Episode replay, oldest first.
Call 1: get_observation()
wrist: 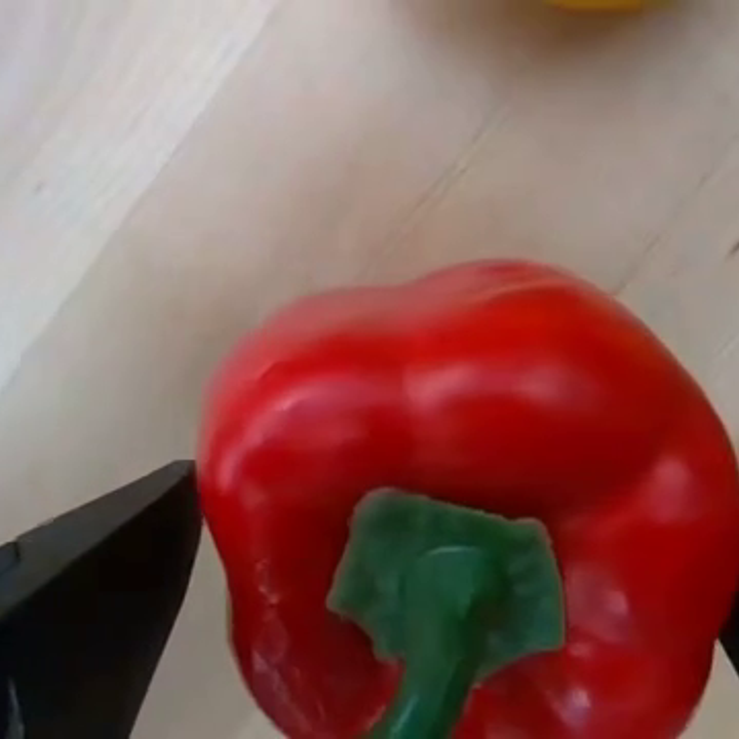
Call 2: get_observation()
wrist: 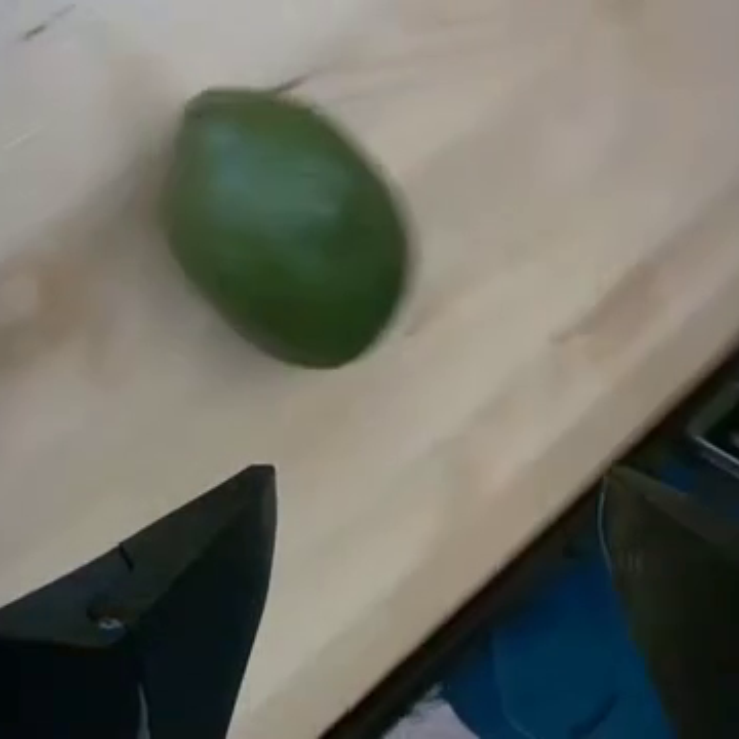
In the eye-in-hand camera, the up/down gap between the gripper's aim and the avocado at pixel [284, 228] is 0.037 m up.
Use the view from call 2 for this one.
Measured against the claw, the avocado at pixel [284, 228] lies left.
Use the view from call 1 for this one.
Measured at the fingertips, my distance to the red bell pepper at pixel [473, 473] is 0.025 m.
